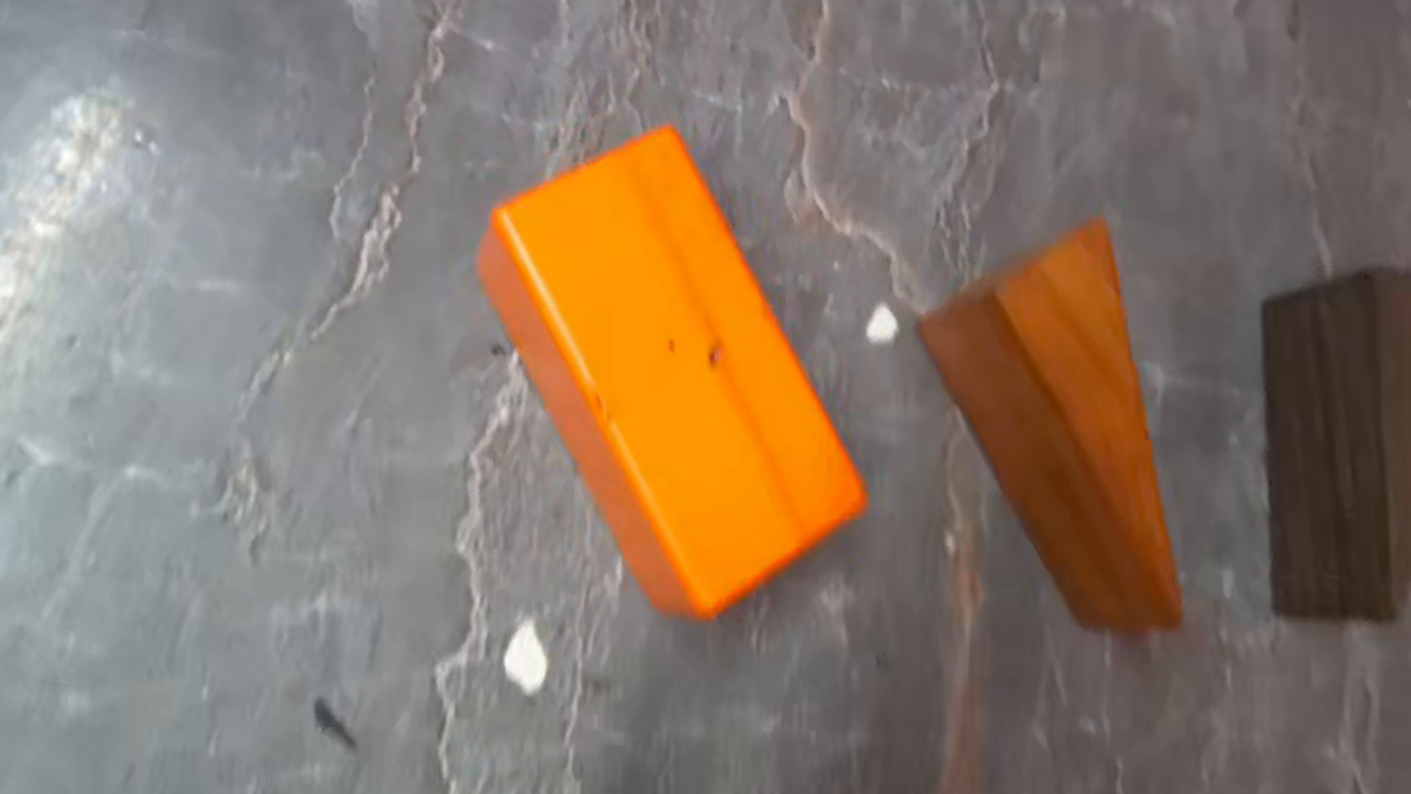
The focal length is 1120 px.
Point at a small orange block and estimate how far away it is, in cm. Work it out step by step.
Location: (616, 275)
Edge pixels: (566, 176), (770, 573)
Size in pixels = √((770 − 566)² + (573 − 176)²) = 446 px
Actual size ≈ 5.9 cm
Distance = focal length × actual size ÷ size in pixels = 1120 × 5.9 ÷ 446 = 14.8 cm
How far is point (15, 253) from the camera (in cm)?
15.7
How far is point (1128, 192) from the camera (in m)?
0.225
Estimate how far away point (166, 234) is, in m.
0.164
